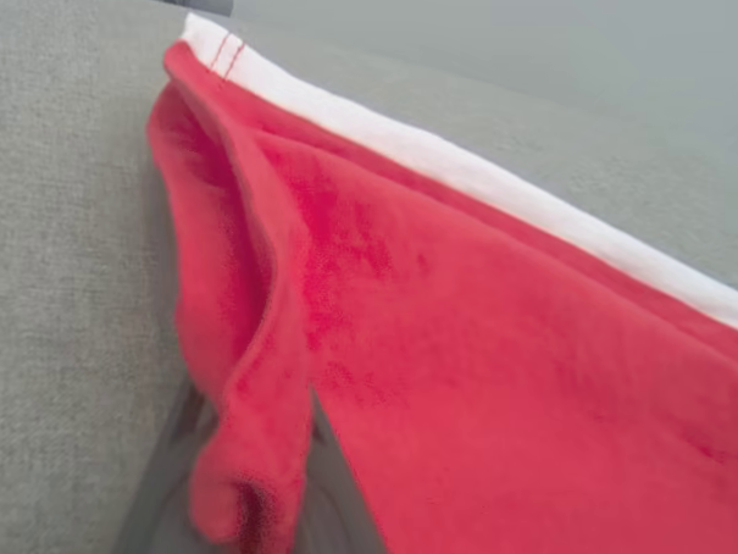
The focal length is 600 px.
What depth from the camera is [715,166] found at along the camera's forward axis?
1.220ft

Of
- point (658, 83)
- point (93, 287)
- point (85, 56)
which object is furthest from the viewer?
point (658, 83)

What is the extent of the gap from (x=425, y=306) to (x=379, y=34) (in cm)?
48.3

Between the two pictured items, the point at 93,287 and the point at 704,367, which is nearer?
the point at 93,287

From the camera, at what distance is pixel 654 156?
0.34m

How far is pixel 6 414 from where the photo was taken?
0.330 feet

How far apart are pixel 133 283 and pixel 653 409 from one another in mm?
132

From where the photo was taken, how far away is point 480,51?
62.4 cm

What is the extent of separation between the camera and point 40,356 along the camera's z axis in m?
0.11

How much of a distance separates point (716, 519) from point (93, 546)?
0.449 feet

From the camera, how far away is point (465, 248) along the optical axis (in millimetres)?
167

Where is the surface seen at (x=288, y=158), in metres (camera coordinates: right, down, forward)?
(-0.022, -0.032, 0.162)

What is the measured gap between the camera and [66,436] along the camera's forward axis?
10.4cm

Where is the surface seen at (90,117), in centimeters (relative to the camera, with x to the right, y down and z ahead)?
(-7.8, -4.5, 15.9)

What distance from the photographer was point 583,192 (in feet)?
0.88

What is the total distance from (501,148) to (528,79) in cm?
45.2

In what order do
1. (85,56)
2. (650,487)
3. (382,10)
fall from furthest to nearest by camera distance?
(382,10)
(85,56)
(650,487)

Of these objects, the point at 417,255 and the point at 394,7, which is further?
the point at 394,7

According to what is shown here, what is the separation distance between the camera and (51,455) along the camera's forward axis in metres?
0.10

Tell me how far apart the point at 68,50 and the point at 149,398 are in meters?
0.12

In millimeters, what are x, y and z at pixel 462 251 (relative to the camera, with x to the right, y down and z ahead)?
(24, -7, 166)

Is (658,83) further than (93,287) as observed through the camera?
Yes

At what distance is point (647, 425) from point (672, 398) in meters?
0.01
